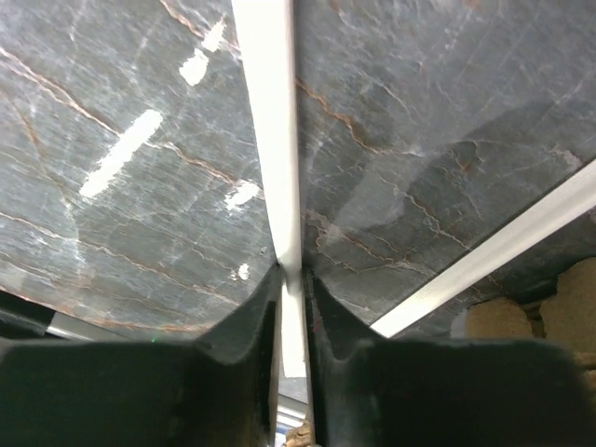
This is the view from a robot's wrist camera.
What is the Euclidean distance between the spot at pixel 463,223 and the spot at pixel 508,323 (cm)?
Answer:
Around 5.2 cm.
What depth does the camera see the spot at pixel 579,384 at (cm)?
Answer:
Around 3.2 cm.
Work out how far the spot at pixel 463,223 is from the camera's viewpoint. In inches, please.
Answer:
Around 4.8 in.
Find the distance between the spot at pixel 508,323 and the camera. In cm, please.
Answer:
Around 14.1 cm.
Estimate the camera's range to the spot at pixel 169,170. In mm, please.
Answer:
Around 112 mm.
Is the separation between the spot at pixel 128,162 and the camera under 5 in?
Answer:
Yes.
